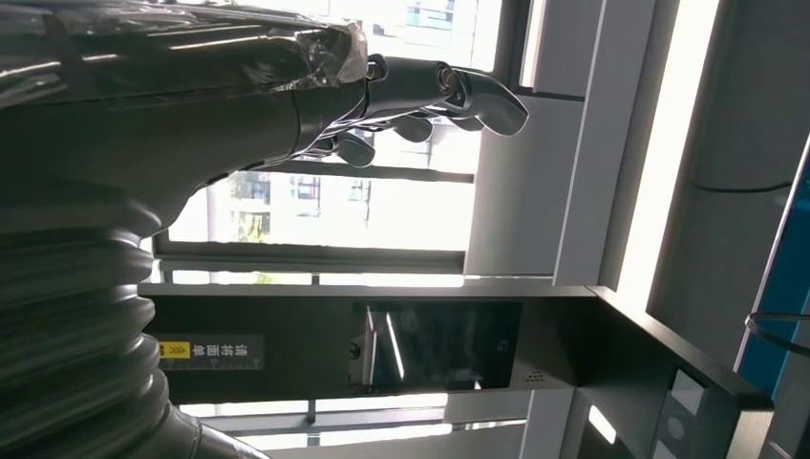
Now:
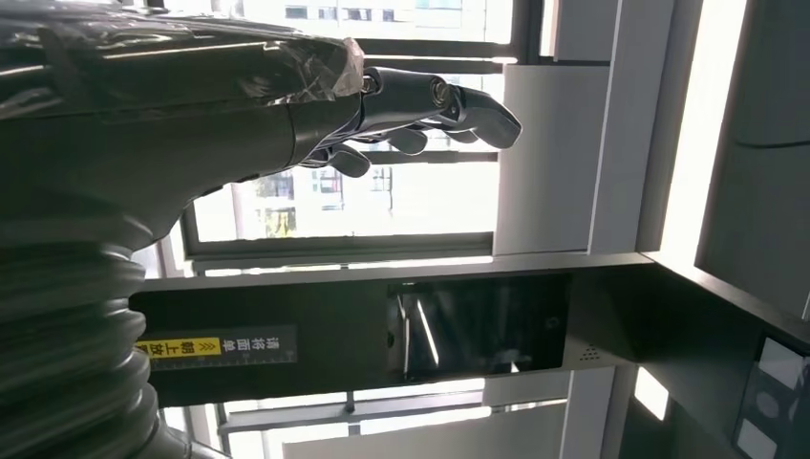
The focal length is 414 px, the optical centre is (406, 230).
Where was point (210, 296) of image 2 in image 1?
[184, 303]
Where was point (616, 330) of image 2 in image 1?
[560, 355]
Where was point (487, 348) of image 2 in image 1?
[443, 366]
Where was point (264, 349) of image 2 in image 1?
[232, 356]
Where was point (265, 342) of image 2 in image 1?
[233, 349]
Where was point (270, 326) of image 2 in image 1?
[240, 334]
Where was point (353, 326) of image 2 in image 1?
[319, 338]
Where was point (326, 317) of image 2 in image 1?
[294, 329]
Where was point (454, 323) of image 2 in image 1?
[413, 341]
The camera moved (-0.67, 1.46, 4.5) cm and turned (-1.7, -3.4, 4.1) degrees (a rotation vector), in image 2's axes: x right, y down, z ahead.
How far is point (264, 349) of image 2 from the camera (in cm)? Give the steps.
In image 1: (232, 356)
Lens distortion: small
Corrected for the turn = (232, 356) rotated by (1.7, 3.4, -4.1) degrees = (270, 351)
Disparity in x = 270 − 264 = 6 px, too small to triangulate
Depth by eye ≈ 48.8 cm
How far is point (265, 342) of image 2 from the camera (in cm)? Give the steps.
In image 1: (233, 349)
Lens distortion: small
Corrected for the turn = (233, 349) rotated by (1.7, 3.4, -4.1) degrees = (271, 344)
Disparity in x = 271 − 265 = 6 px, too small to triangulate
Depth by eye ≈ 48.6 cm
